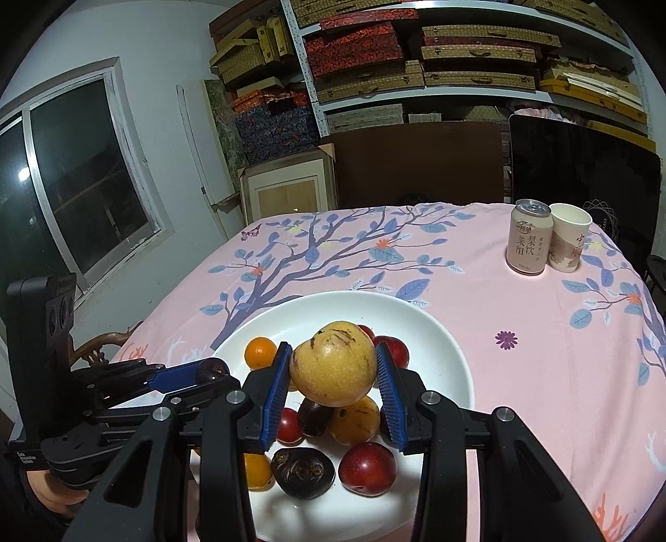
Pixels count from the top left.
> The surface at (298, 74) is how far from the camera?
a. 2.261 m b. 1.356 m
b
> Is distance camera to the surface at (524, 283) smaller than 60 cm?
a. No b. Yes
b
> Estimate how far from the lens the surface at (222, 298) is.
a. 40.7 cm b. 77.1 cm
a
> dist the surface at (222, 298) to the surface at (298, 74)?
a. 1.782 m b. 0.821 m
a
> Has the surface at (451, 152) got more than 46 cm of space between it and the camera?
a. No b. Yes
b
